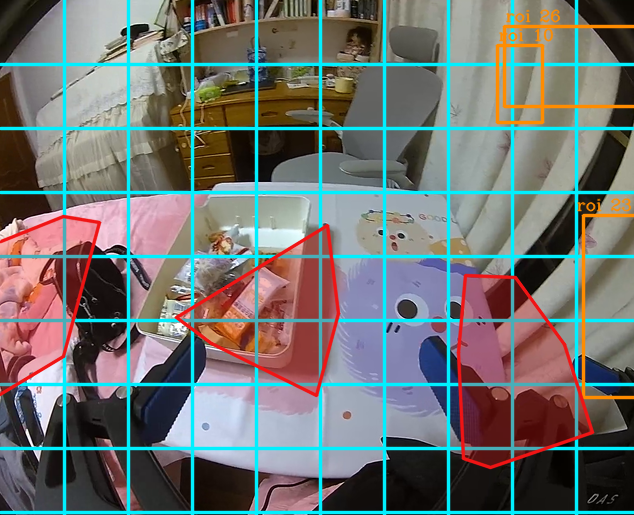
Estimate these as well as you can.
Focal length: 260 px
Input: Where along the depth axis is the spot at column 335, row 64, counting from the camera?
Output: 136.0 cm
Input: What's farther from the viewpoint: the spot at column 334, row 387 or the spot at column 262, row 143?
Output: The spot at column 262, row 143
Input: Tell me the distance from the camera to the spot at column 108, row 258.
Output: 55.9 cm
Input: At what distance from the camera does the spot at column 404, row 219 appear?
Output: 59.6 cm
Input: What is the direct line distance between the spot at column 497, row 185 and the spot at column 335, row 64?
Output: 151.4 cm
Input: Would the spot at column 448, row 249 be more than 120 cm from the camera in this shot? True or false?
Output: False
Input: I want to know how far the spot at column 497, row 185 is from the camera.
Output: 41.1 cm
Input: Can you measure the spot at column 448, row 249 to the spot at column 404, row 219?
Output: 13.2 cm
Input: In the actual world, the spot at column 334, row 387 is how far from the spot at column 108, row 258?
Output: 69.5 cm
